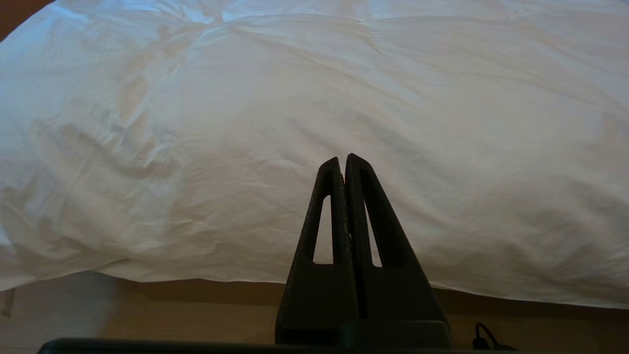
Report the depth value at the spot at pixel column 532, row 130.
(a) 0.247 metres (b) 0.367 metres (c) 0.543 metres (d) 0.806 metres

b

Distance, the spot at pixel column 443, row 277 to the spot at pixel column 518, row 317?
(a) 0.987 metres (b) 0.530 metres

b

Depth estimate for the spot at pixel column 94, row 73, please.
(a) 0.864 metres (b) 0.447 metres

b

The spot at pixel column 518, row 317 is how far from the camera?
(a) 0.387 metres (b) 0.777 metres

b

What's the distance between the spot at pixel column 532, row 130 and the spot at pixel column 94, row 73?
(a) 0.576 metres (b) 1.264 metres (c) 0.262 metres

a

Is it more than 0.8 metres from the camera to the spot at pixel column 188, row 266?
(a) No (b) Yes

a

